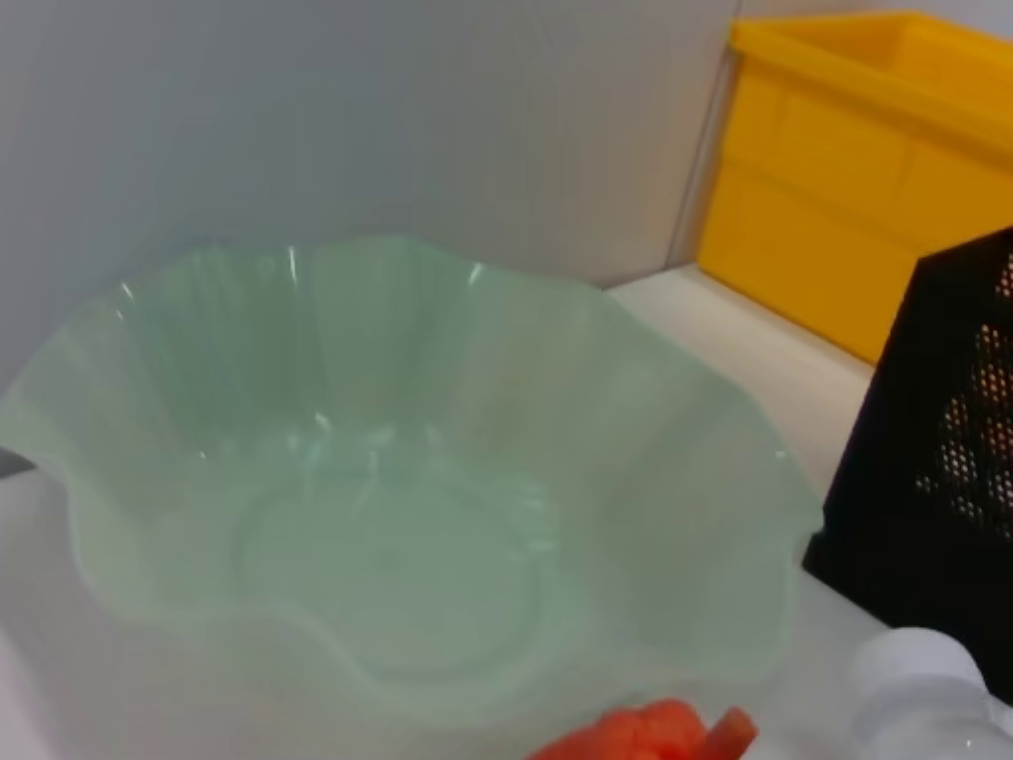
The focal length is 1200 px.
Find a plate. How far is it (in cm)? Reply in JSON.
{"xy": [143, 410], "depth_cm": 36.8}
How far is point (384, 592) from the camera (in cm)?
34.7
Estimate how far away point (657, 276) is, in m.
0.57
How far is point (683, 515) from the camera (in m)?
0.35
